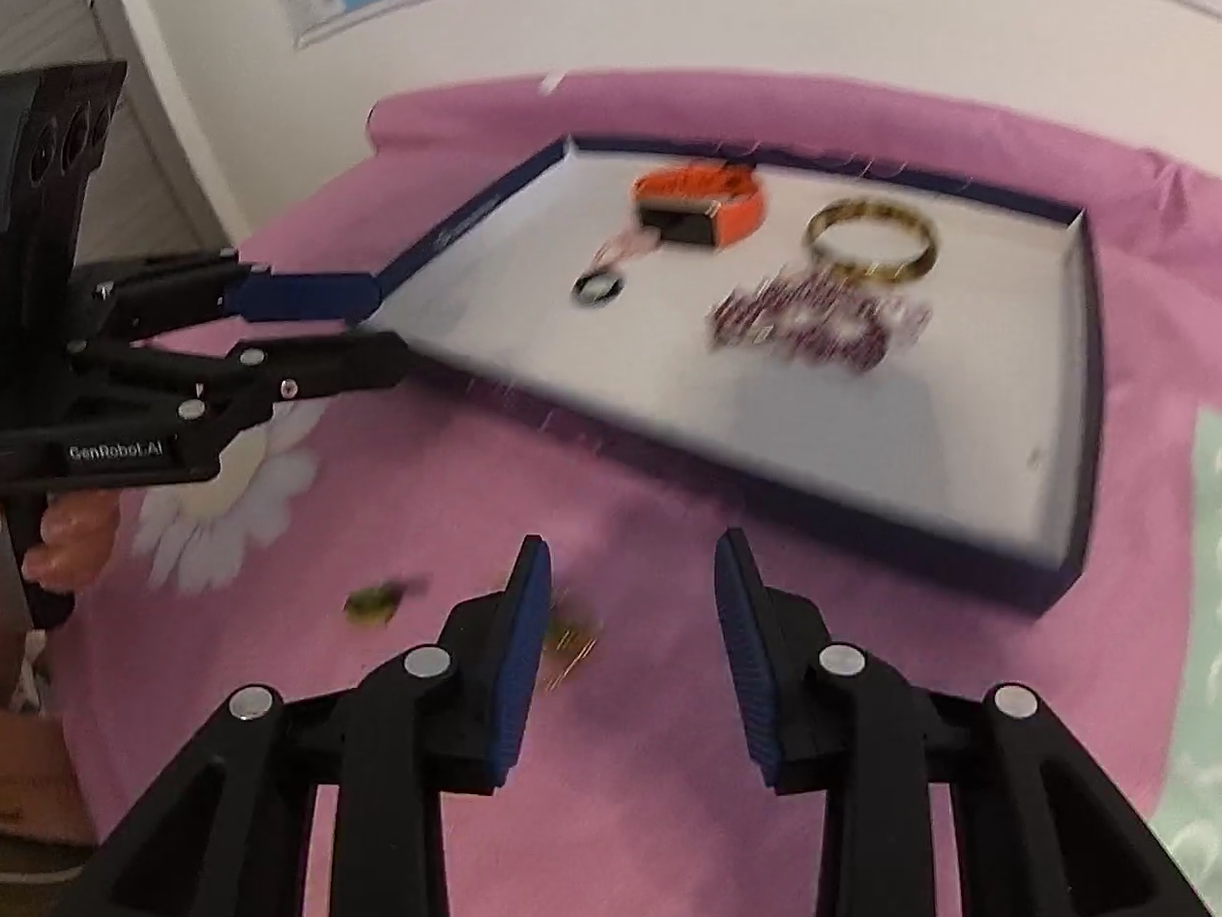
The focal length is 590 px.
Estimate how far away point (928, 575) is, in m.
0.139
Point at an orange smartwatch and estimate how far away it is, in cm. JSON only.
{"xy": [697, 205], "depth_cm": 25.7}
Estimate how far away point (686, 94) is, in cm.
36.0
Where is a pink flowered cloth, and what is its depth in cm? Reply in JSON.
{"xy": [637, 860], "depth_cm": 11.2}
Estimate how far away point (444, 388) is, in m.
0.232
